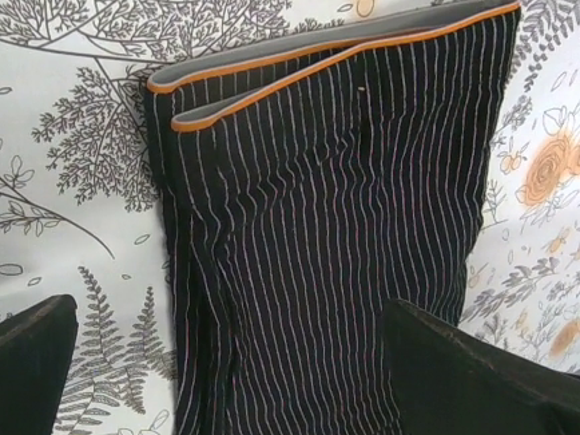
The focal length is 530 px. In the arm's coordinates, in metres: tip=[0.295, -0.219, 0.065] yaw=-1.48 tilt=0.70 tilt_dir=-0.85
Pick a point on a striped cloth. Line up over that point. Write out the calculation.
Striped cloth: at (318, 166)
Going straight down, the gripper lands at: (154, 245)
Offset right in the picture ≈ 0.064 m
Offset up in the picture ≈ 0.019 m
Picture right, in the arm's axes = (cos(yaw), sin(yaw)) = (cos(-1.48), sin(-1.48)) = (0.091, -0.996)
Picture up, in the arm's axes = (-sin(yaw), cos(yaw)) = (0.996, 0.091)
Move = offset right × picture right + offset up × picture up = 0.064 × (0.091, -0.996) + 0.019 × (0.996, 0.091) = (0.025, -0.062) m
Goal = tip + move = (0.295, -0.219) + (0.025, -0.062) = (0.320, -0.281) m
Distance to move = √(0.025² + (-0.062)²) = 0.067 m
Lined up already (within 0.02 m)? 0.067 ≥ 0.02, so no
